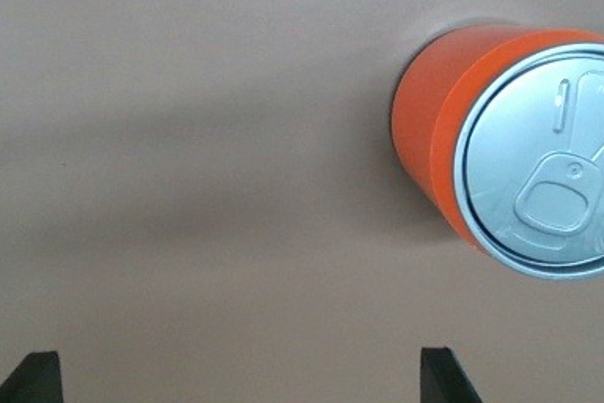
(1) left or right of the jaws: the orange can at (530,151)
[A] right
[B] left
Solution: A
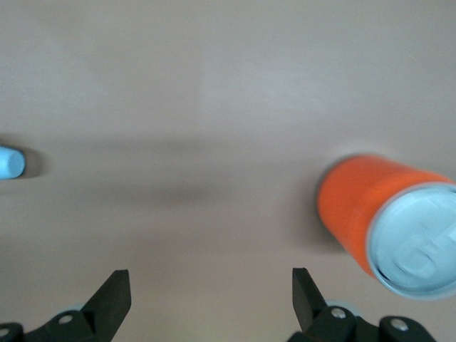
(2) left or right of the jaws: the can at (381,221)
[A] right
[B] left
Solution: A
